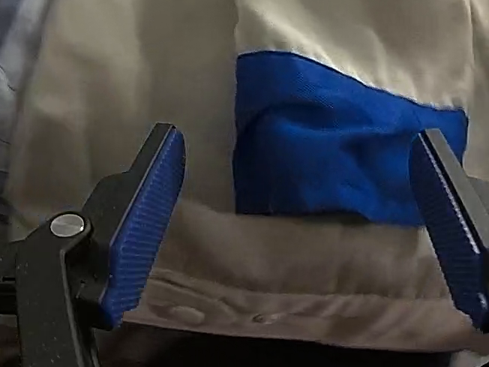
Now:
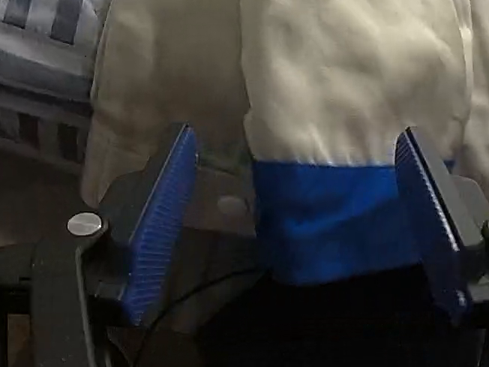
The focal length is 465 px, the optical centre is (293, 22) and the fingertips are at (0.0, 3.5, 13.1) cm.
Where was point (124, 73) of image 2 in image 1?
[41, 176]
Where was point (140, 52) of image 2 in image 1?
[64, 147]
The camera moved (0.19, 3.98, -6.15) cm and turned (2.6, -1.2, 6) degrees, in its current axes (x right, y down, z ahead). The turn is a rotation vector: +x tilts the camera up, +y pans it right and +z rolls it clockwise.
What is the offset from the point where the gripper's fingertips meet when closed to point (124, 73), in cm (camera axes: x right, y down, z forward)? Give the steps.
Match in image 1: (41, 176)
Lens distortion: too large to triangulate
Depth: about 18.7 cm
Right of the camera: about -7.1 cm
Down from the camera: about 2.2 cm
Offset = (right, down, depth) - fingertips = (-7.1, 2.2, 18.7) - (0.0, 3.5, 13.1) = (-7.1, -1.3, 5.6) cm
Is that point where the fingertips would close? no
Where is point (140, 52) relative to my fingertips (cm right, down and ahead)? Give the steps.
Match in image 1: (64, 147)
Lens distortion: too large to triangulate
Depth: about 19.0 cm
Right of the camera: about -6.5 cm
Down from the camera: about 1.3 cm
Offset = (right, down, depth) - fingertips = (-6.5, 1.3, 19.0) - (0.0, 3.5, 13.1) = (-6.5, -2.2, 5.9) cm
Is that point where the fingertips would close? no
